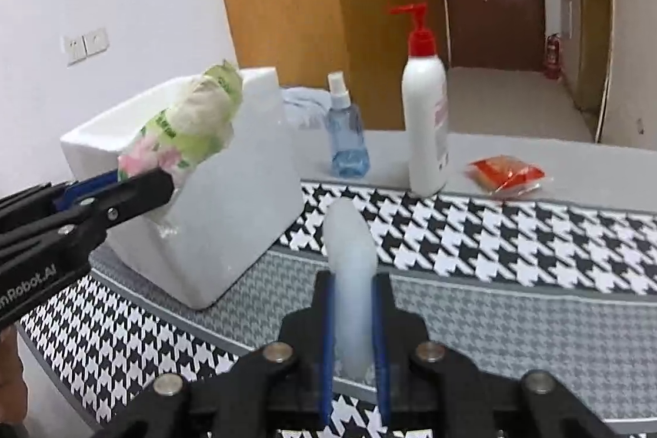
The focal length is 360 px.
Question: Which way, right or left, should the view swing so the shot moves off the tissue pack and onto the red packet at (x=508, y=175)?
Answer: right

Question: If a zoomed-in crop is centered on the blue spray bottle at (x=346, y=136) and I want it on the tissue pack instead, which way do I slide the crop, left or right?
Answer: left

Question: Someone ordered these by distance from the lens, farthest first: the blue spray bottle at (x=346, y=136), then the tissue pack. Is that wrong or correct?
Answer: correct

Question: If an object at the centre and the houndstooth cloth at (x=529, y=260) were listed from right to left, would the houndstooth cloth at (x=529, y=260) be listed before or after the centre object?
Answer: before

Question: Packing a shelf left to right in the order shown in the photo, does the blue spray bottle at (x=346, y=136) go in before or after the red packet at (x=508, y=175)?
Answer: before

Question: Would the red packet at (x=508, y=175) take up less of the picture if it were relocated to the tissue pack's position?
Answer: no

